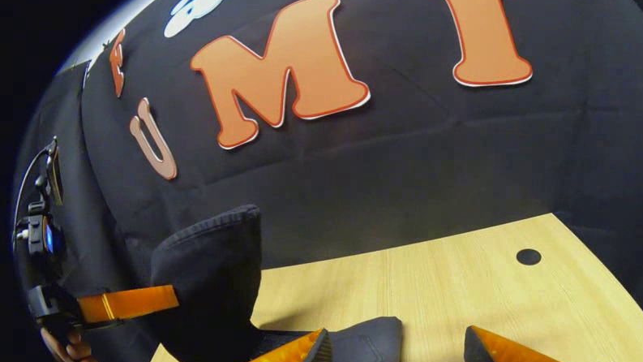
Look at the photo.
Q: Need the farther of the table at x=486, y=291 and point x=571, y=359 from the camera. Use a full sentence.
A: Of the table at x=486, y=291 and point x=571, y=359, the one farther from the camera is the table at x=486, y=291.
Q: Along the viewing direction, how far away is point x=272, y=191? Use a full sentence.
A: Relative to the camera, point x=272, y=191 sits at a depth of 619 millimeters.
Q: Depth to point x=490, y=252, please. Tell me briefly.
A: Along the camera's viewing axis, point x=490, y=252 is 446 millimeters out.
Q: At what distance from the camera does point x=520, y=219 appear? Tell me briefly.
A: The camera depth at point x=520, y=219 is 485 millimeters.
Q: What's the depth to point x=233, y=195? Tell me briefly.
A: From the lens, point x=233, y=195 is about 660 millimeters away.
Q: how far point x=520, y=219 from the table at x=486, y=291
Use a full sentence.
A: The real-world distance between point x=520, y=219 and the table at x=486, y=291 is approximately 261 millimeters.
